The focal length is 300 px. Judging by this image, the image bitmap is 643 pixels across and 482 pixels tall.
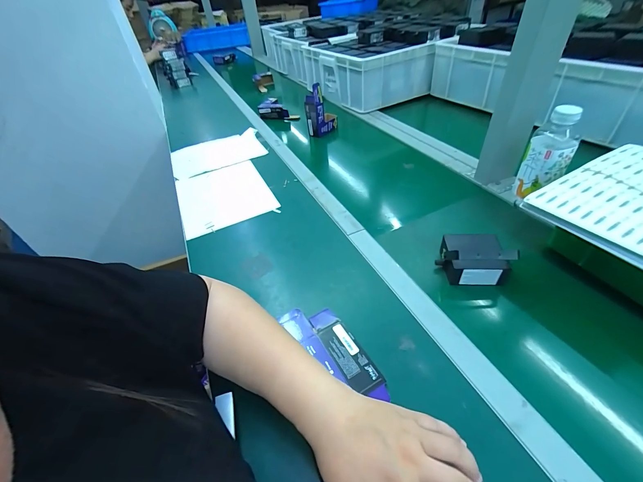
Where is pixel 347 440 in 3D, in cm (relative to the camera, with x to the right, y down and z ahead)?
(2.2, 17.1, 25.3)

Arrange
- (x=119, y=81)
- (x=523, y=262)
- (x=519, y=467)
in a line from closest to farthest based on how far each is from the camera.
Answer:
(x=519, y=467), (x=523, y=262), (x=119, y=81)

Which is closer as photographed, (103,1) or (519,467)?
(519,467)

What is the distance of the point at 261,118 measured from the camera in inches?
44.04

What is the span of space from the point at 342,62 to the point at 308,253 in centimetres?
76.8

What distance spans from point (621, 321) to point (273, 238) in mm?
566

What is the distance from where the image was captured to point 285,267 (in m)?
0.565

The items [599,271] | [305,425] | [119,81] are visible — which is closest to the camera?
[305,425]

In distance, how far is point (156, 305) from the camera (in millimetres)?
270

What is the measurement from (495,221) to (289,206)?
1.402 feet

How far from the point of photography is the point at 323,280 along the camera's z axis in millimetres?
530

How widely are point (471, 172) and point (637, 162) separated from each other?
274 mm

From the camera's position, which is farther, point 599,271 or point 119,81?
point 119,81

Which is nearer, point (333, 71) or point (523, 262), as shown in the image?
point (523, 262)

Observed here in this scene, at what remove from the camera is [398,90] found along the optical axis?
42.31 inches

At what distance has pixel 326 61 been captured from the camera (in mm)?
1063

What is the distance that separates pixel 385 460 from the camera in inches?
9.53

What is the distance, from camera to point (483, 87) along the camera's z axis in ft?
3.185

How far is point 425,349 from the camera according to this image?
15.63 inches

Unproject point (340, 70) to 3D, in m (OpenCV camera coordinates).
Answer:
(0.065, -0.596, 1.033)

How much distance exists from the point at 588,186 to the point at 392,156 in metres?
0.597

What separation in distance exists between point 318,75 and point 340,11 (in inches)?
32.12

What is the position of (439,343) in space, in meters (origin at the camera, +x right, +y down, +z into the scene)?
(0.160, 0.138, 0.399)
